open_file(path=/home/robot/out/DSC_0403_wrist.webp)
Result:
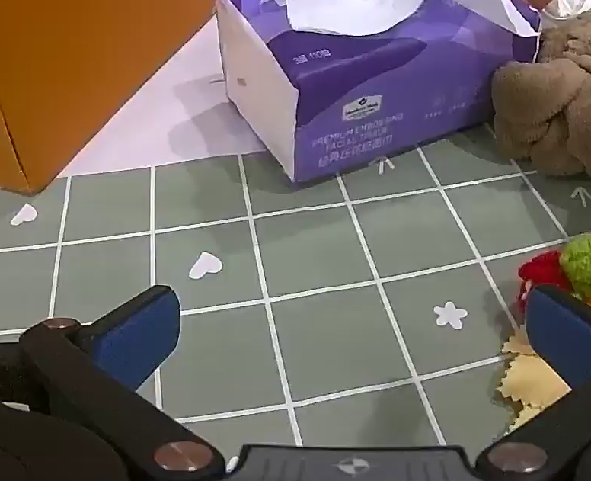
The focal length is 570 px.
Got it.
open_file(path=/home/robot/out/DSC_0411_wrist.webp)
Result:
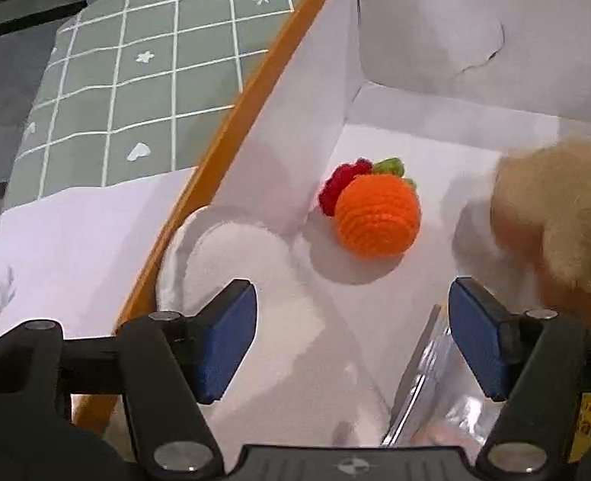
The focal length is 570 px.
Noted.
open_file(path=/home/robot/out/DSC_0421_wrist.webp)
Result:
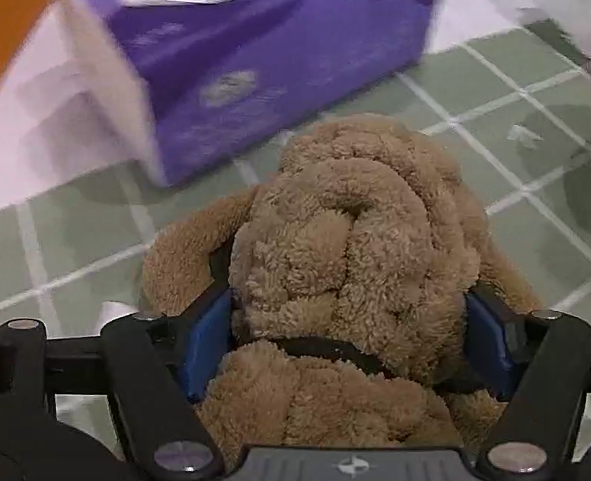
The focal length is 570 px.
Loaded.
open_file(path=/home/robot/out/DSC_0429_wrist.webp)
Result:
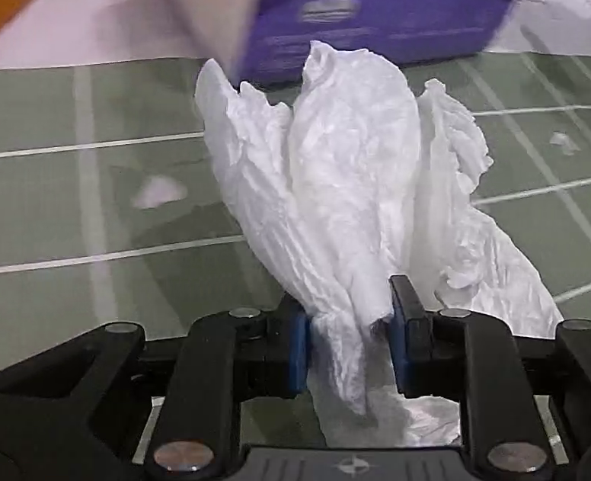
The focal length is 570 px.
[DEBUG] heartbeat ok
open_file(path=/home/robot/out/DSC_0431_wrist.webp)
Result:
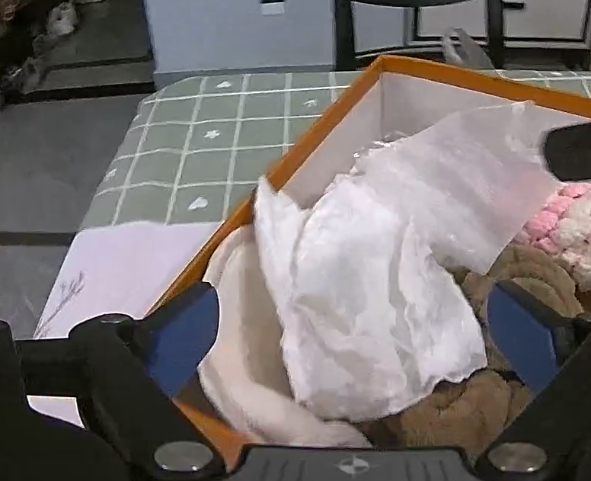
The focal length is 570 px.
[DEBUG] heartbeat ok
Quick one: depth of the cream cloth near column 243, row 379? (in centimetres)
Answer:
22.4 centimeters
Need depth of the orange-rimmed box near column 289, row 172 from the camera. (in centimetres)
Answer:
31.4 centimeters
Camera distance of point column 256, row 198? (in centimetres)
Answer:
27.3 centimeters
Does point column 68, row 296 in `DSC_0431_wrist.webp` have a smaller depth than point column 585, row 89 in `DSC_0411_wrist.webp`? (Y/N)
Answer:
N
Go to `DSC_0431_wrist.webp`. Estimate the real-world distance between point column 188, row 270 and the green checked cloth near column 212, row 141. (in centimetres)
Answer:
29.8 centimeters
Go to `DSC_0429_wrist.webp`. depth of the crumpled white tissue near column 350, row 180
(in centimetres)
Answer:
13.9 centimeters
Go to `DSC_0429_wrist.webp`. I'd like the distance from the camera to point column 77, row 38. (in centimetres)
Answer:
23.3 centimeters
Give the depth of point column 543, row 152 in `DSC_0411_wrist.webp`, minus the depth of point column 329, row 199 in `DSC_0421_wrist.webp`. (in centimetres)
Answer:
12.7 centimeters
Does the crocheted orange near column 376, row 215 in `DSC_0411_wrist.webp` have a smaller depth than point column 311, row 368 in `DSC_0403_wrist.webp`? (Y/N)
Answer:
N
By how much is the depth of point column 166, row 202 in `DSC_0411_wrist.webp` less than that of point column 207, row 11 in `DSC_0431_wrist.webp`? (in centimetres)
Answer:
155.6 centimeters
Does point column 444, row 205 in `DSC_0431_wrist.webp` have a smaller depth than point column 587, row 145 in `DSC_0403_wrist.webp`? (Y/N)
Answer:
N
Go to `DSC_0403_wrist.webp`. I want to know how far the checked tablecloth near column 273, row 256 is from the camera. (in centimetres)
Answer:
25.3 centimeters
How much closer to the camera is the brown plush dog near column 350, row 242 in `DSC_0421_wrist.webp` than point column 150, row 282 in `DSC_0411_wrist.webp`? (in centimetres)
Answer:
3.2 centimeters
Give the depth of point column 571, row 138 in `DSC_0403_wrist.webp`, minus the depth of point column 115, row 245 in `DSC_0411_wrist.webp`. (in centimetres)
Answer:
-5.8 centimeters
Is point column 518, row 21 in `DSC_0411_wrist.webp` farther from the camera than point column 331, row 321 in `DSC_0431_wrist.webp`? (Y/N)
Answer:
Y
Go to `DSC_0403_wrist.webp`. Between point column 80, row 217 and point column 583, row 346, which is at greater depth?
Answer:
Point column 80, row 217
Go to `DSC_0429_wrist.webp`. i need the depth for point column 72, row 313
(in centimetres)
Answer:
15.9 centimeters
